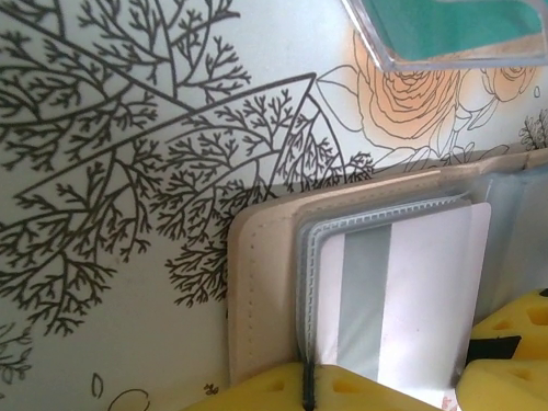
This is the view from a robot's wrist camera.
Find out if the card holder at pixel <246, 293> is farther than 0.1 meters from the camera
nope
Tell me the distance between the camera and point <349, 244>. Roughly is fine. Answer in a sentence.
That's 0.08 meters.
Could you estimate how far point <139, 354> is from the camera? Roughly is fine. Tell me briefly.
0.07 meters.
